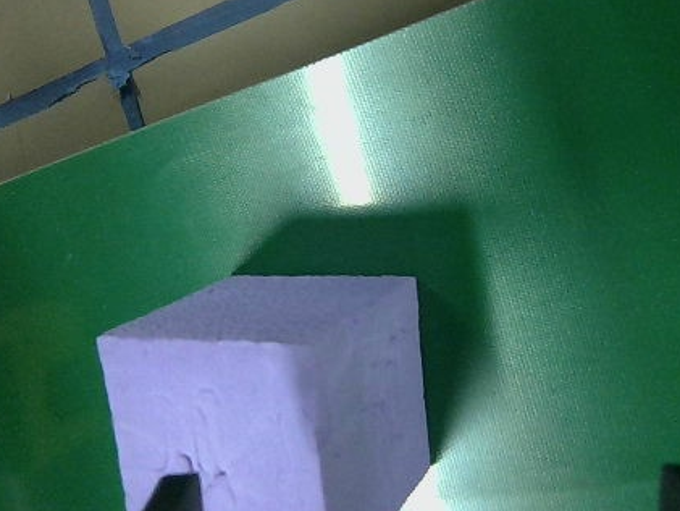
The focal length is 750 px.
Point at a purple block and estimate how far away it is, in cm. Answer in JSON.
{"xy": [280, 434], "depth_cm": 17.2}
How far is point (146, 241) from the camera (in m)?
0.246
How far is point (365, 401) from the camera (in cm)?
18.8
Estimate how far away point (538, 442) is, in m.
0.207
